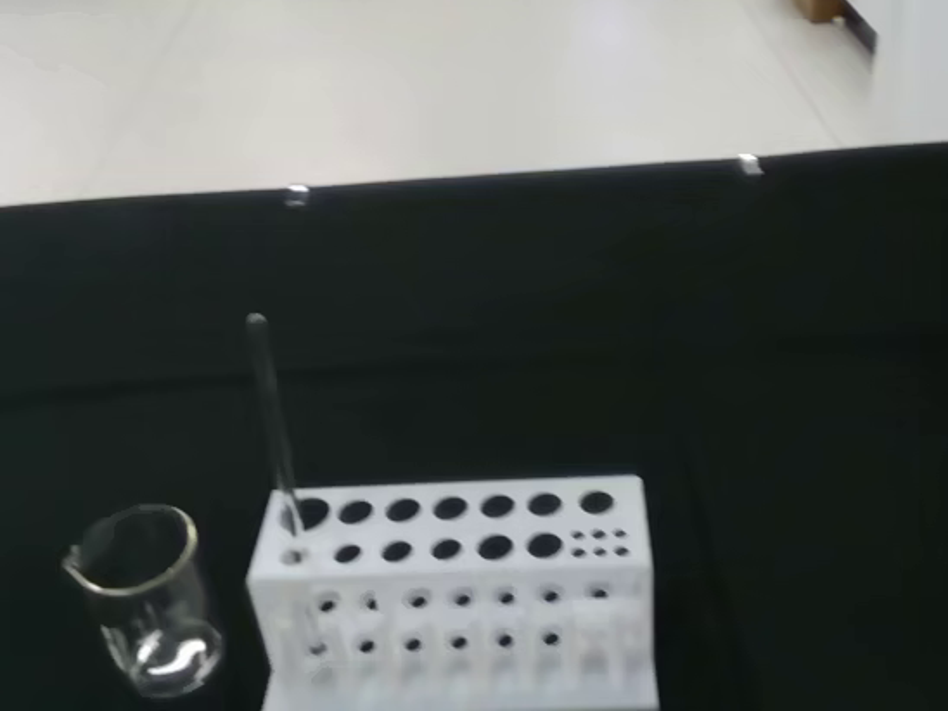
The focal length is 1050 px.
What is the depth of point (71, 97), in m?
3.287
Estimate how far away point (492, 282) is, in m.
1.004
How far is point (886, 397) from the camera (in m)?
0.850
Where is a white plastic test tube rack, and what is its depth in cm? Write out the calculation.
Pixel: (459, 594)
Edges: (254, 607), (653, 591)
Apparent size = sqrt((653 - 254)**2 + (607 - 591)**2) = 399 px
Real size ~ 22.9 cm
Distance = focal length * real size / apparent size = 1050 * 22.9 / 399 = 60.3 cm
